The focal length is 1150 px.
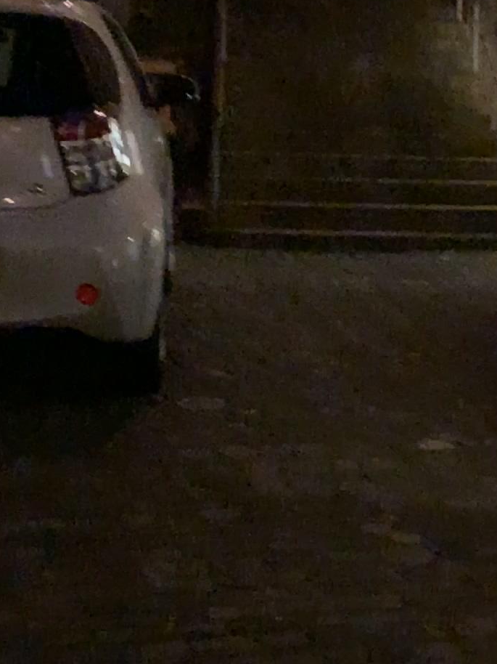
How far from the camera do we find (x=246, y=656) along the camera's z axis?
97.9 inches

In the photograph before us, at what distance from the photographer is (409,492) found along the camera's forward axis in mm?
3352

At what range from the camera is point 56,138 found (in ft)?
13.0

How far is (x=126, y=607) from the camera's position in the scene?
271cm

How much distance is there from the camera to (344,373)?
4491 millimetres

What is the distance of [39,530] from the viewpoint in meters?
3.12

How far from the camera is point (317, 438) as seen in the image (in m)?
3.79

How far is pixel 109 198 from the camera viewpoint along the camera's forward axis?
3.97 m

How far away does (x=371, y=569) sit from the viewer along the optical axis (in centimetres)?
288
